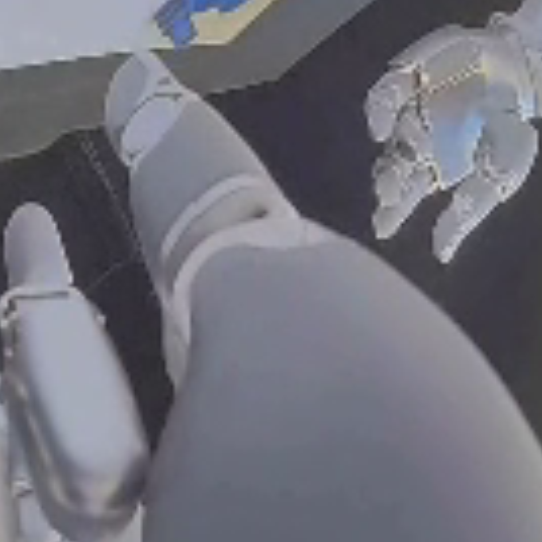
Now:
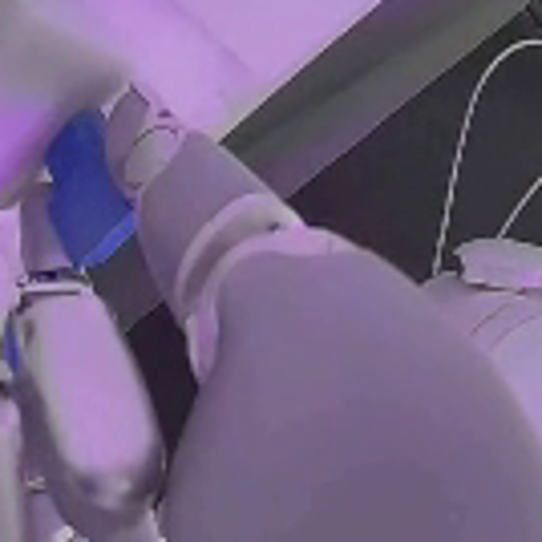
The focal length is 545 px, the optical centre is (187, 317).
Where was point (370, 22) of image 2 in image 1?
out of view
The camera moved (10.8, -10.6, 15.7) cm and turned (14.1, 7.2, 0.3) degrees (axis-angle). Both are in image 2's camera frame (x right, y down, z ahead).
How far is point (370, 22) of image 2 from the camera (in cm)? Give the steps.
Same point in image 1: out of view, so can't triangulate
Depth by eye ≈ 22.6 cm
